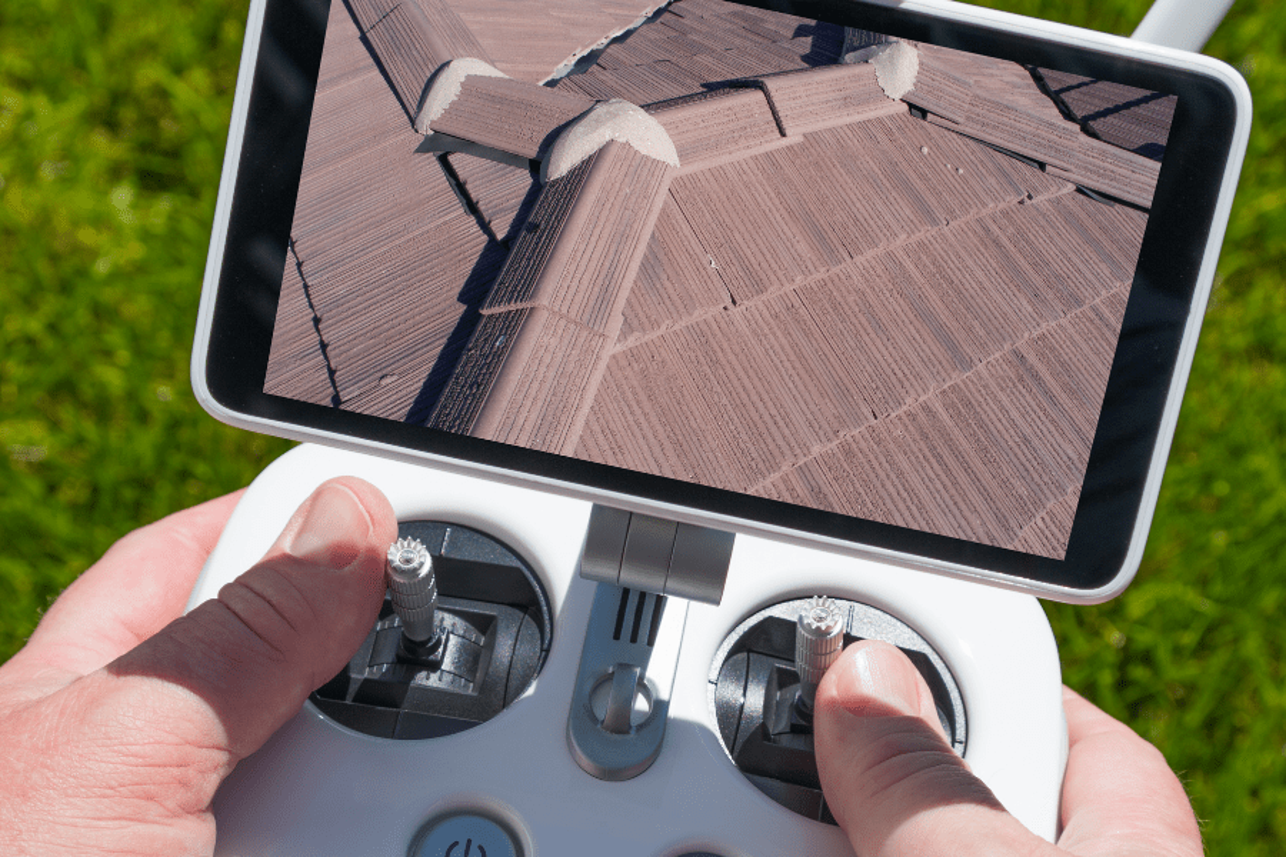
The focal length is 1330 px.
Query: Compute the depth of the black joystick housing at <780, 710> in camera coordinates. I need it in inches. No need to be exact. Leave out the unit.
Result: 9
Query: Estimate the distance that separates the left control stick at <415, 600> and the black joystick housing at <780, 710>. I need it in inches. No need to be exact. Leave out the unit.
Result: 3
Query: Estimate how far from the lens the right control stick at <816, 647> is. I need it in inches. No need to be exact. Leave out the unit.
Result: 9
Query: I'm wondering whether the black joystick housing at <780, 710> is less wide than 0.9 inches. True or false?
Result: False.
